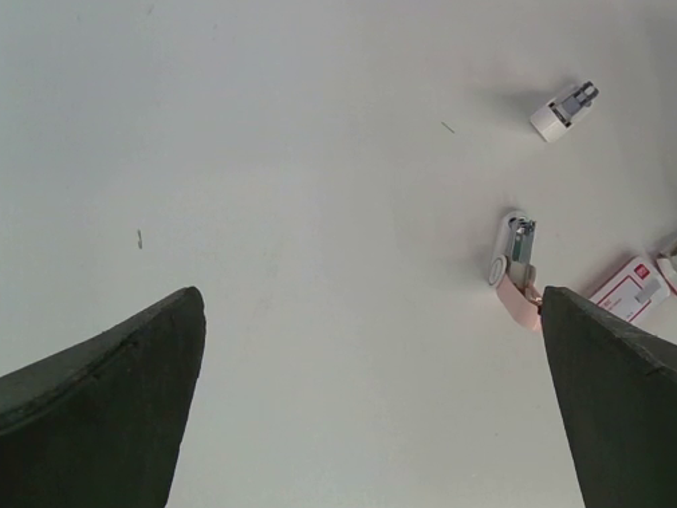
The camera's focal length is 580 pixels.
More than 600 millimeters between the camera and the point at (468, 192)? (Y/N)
N
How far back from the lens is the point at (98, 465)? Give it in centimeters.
9.6
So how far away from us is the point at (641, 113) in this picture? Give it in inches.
18.6
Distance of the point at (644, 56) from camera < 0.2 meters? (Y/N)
N
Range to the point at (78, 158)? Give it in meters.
0.390
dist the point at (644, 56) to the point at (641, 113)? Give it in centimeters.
5.6
